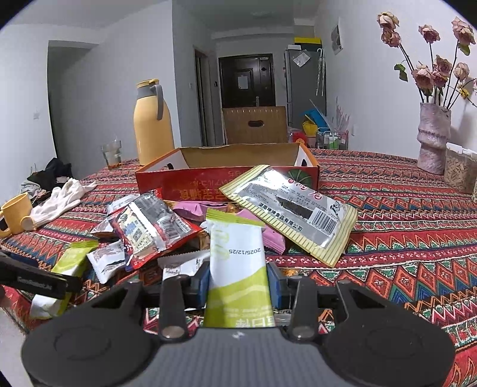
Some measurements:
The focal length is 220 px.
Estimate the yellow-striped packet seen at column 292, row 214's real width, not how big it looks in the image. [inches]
~2.7 inches.
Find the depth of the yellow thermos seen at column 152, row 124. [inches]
~26.3 inches.
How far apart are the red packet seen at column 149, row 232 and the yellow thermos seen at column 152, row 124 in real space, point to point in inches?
~22.8 inches.
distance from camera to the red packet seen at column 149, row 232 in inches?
~9.2 inches.
